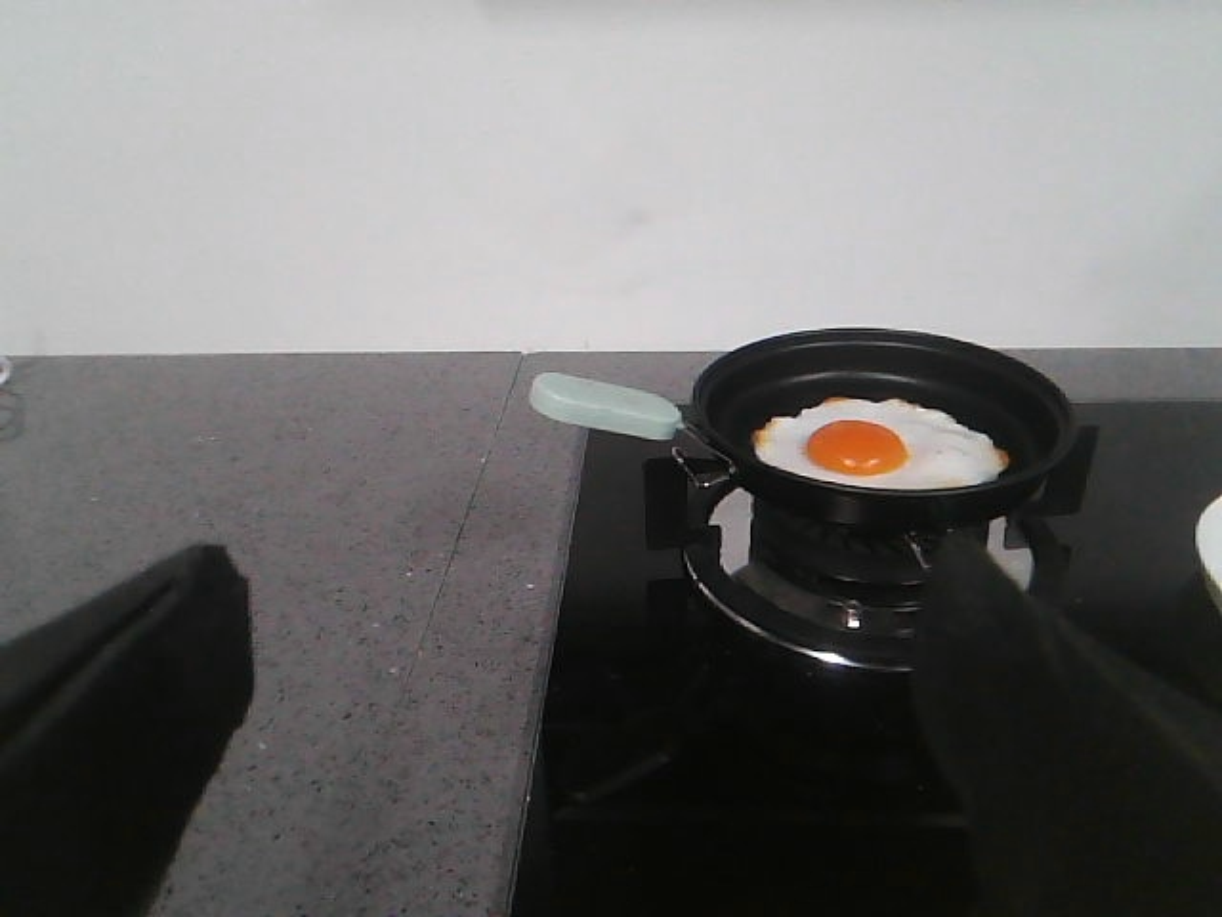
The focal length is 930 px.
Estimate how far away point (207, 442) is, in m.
0.609
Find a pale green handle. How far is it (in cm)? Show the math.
Position in the image: (569, 400)
Edges: (532, 392), (682, 422)
Size in pixels = √((682 − 532)² + (422 − 392)²) = 153 px
Real size ≈ 6.4 cm
Distance = focal length × real size / size in pixels = 930 × 6.4 / 153 = 38.9 cm
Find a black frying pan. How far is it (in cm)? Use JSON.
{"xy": [787, 373], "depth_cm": 49.7}
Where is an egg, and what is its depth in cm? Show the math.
Position in the image: (892, 444)
Edges: (753, 435), (1002, 451)
Size in pixels = √((1002 − 753)² + (451 − 435)²) = 250 px
Real size ≈ 11.0 cm
Distance = focal length × real size / size in pixels = 930 × 11.0 / 250 = 40.9 cm
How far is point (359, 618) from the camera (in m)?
0.443
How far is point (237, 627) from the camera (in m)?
0.094
